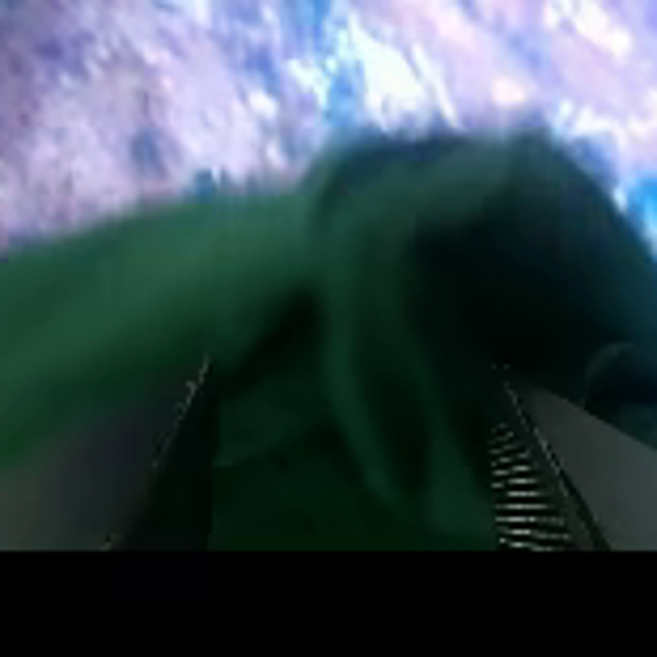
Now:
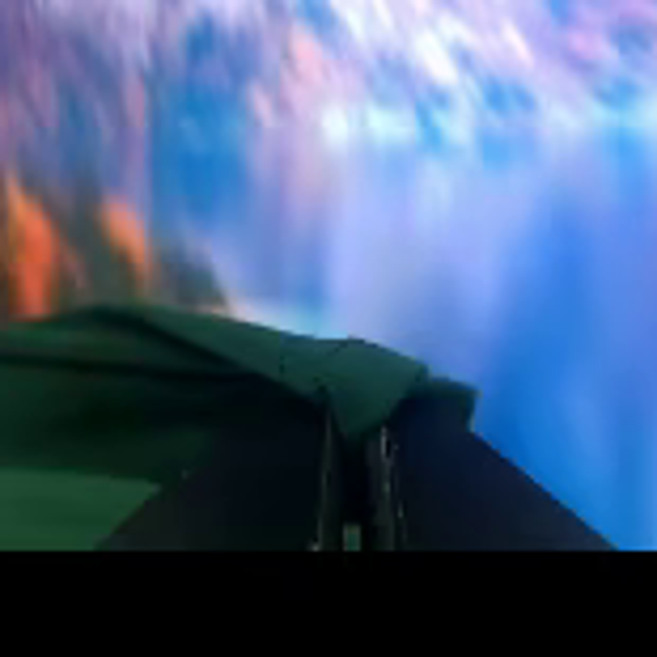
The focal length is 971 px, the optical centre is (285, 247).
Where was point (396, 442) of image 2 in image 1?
on the gripper
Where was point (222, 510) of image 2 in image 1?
on the gripper
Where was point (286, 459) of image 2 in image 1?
on the gripper
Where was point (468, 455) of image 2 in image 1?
on the gripper
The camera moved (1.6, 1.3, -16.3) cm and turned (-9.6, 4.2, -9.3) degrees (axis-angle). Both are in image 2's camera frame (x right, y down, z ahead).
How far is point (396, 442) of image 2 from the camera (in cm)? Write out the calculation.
In image 1: it moves with the camera, so can't triangulate
Depth by eye ~ 13.0 cm
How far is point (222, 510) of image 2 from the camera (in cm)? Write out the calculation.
In image 1: it moves with the camera, so can't triangulate
Depth by eye ~ 10.9 cm
